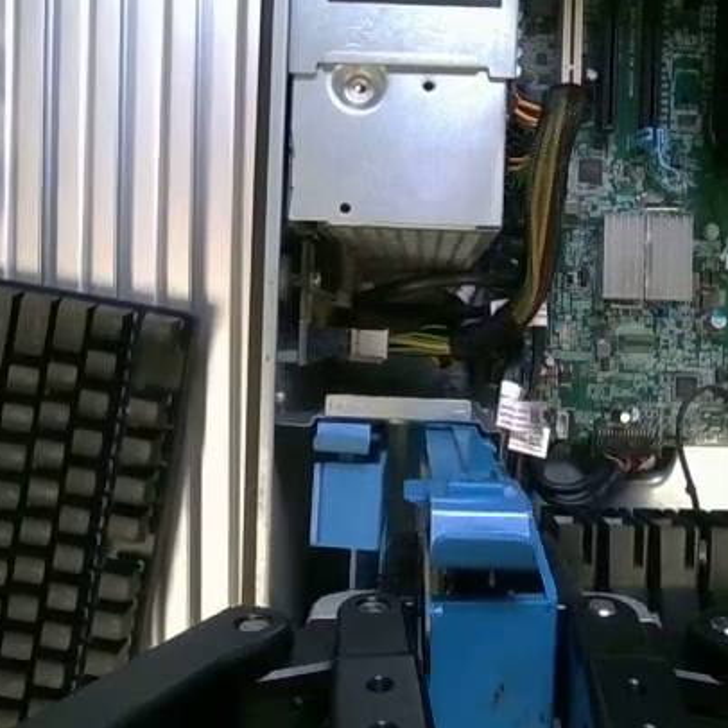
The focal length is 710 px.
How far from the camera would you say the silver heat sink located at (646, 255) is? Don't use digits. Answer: Fourteen inches.
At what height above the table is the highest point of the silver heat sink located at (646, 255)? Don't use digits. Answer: One inch.
